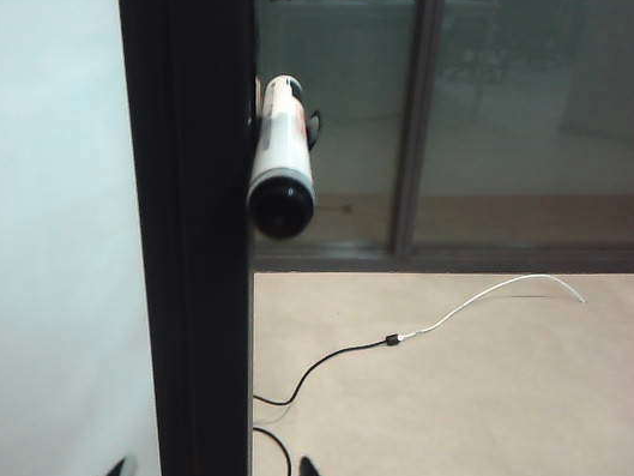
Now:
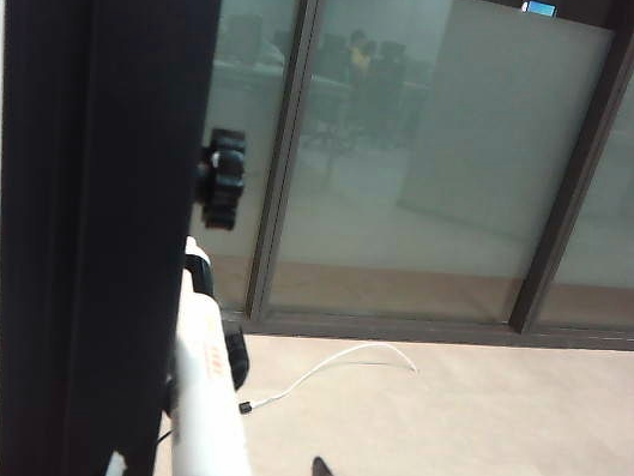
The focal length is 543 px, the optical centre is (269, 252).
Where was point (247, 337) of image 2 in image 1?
[391, 275]
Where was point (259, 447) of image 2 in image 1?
[409, 376]
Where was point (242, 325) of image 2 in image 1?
[385, 263]
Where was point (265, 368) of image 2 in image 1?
[412, 304]
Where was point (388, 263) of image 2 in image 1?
[547, 189]
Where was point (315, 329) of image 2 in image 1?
[466, 264]
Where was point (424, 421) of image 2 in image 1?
[593, 354]
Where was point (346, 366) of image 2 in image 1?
[502, 300]
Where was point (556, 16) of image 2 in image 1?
out of view
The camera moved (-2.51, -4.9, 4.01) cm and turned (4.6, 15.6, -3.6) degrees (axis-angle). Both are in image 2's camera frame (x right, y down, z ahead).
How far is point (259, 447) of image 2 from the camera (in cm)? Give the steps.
In image 1: (409, 376)
Lens distortion: small
With the camera's turn undone = (409, 376) rotated by (-4.6, -15.6, 3.6) degrees = (250, 422)
Disparity in y = 422 - 447 = -25 px
Pixels from centre = 422 - 252 = 170 px
Depth = (focal length · move down - pixels from centre · move ahead) / disparity = (543 · (-4.9) - 170 · 4.01) / (-25) = (-2660.7 - 681.7) / (-25) = -3342.4 / (-25) = 133.7 cm
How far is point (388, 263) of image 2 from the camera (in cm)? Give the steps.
In image 1: (547, 189)
Lens distortion: small
With the camera's turn undone = (547, 189) rotated by (-4.6, -15.6, 3.6) degrees = (380, 248)
Disparity in y = 248 - 263 = -15 px
Pixels from centre = 248 - 252 = -4 px
Depth = (focal length · move down - pixels from centre · move ahead) / disparity = (543 · (-4.9) - (-4) · 4.01) / (-15) = (-2660.7 - (-16.04)) / (-15) = -2644.66 / (-15) = 176.3 cm
